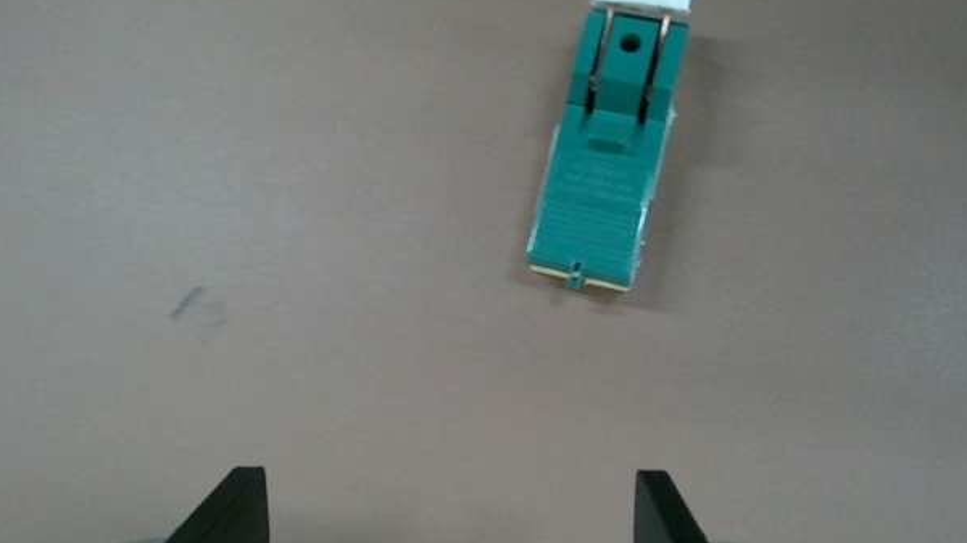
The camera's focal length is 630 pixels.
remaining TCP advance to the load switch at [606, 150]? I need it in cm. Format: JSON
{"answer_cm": 10.0}
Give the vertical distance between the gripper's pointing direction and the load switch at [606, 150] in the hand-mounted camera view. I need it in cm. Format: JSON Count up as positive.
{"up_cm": 10.2}
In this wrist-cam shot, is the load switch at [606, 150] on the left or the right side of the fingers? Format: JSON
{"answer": "right"}
